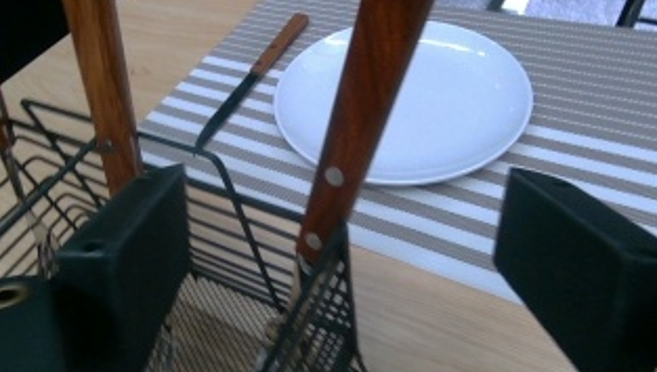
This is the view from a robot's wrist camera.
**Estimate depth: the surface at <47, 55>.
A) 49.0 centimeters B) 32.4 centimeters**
A

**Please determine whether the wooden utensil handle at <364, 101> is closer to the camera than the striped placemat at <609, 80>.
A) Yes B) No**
A

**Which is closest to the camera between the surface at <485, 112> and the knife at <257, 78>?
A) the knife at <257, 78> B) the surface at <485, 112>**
B

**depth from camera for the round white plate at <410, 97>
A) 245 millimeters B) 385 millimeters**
B

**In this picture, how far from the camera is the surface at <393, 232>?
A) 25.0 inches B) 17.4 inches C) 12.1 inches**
C

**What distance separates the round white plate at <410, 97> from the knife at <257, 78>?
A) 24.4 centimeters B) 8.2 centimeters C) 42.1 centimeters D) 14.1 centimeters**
D

